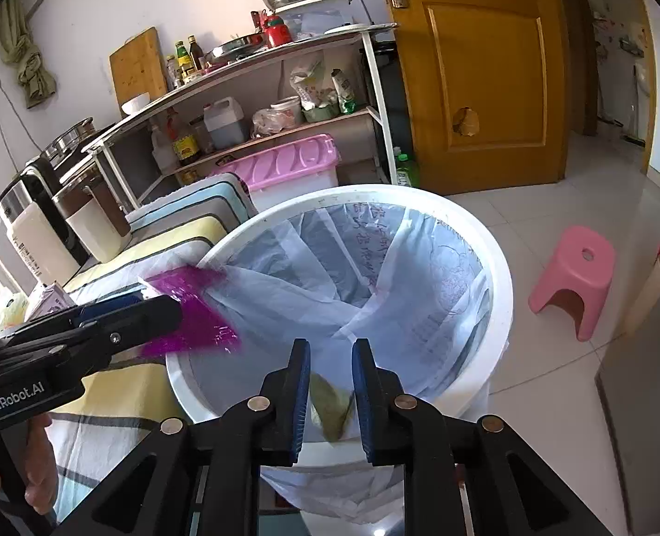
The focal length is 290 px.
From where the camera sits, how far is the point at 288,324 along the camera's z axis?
304 mm

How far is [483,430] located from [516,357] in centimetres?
69.5

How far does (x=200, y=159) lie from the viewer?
1.136 m

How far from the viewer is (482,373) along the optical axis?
111mm

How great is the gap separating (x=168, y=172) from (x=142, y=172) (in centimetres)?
14.5

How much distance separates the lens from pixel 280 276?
296 mm

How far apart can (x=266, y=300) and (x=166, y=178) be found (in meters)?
1.256

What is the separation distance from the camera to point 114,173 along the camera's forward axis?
837 millimetres

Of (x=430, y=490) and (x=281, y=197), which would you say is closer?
(x=430, y=490)

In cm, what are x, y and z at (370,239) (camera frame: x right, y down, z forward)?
(4.2, -3.0, 29.4)

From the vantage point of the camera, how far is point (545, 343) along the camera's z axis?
0.574 meters

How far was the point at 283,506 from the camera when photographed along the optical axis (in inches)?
10.50

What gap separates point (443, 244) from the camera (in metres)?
0.227

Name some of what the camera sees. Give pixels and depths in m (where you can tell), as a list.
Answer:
- white round bin (492, 253): 0.164 m
- blurred yellow-green scrap (330, 406)
- pink stool (571, 277): 0.511 m
- crinkled magenta wrapper (190, 308): 0.183 m

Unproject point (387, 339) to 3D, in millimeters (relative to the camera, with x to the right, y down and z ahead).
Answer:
(62, 77, 299)

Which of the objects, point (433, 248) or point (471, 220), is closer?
point (471, 220)

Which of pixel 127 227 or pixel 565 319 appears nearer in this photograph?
pixel 127 227

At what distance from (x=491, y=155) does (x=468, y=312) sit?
1.126 m
